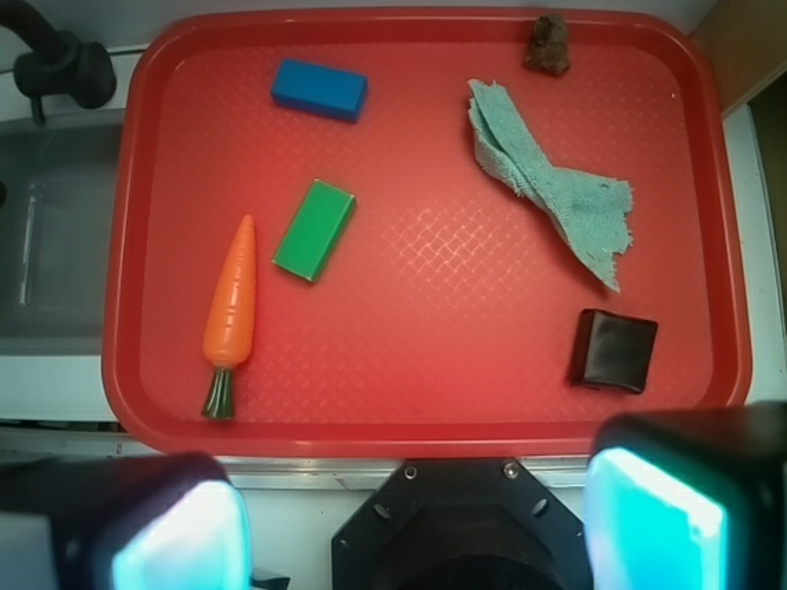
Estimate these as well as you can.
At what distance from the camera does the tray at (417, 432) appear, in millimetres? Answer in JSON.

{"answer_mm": 296}

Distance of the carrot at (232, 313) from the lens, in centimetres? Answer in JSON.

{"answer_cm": 29.1}

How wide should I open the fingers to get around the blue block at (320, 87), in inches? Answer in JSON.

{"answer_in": 1.4}

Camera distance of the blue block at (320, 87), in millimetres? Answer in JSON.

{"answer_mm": 318}

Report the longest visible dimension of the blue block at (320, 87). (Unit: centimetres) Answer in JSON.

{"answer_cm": 6.6}

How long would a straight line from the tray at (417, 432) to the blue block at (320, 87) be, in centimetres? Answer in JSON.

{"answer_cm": 24.7}

